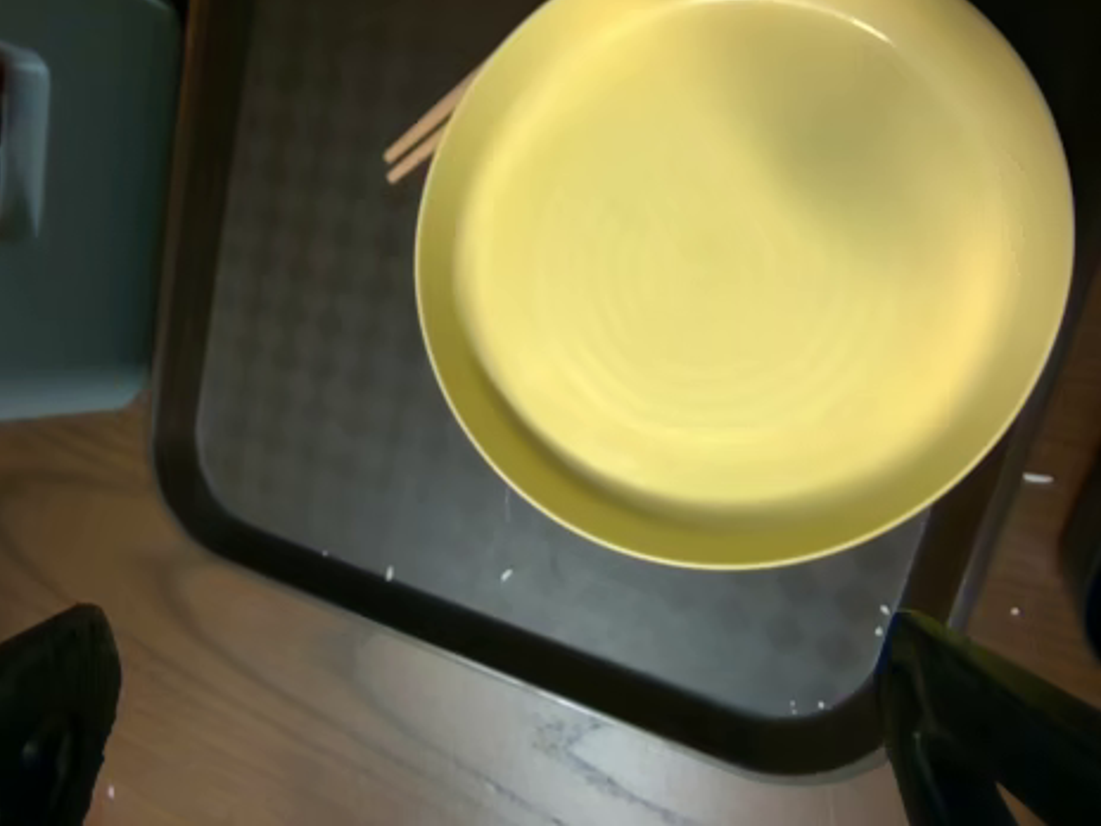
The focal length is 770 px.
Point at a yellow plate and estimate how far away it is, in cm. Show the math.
Location: (743, 248)
Opposite edges: (416, 270), (1068, 270)
Size in pixels = 1068 - 416 = 652 px
Real size ≈ 18.5 cm
Distance from the camera = focal length × real size / size in pixels = 770 × 18.5 / 652 = 21.8 cm
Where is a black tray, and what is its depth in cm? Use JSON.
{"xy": [328, 480], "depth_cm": 30.5}
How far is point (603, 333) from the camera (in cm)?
25.7
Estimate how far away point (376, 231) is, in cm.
28.4
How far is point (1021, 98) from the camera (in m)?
0.201
